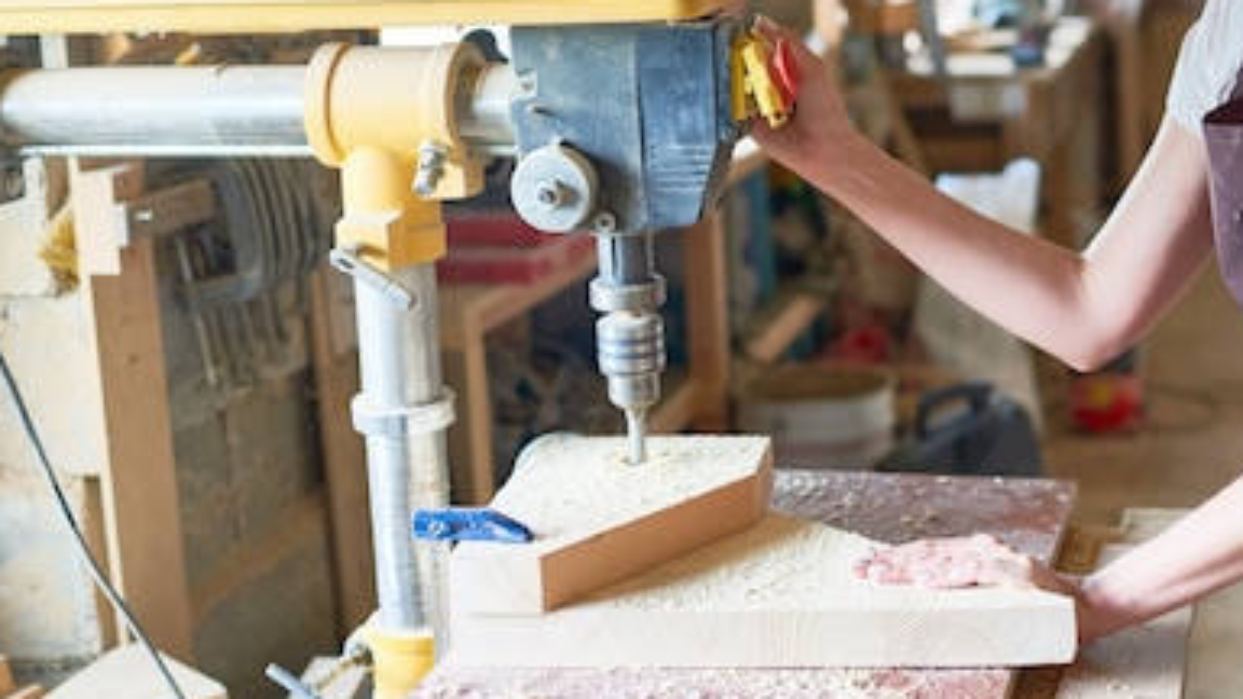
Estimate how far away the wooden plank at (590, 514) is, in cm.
143.2
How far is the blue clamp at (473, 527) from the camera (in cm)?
136.3
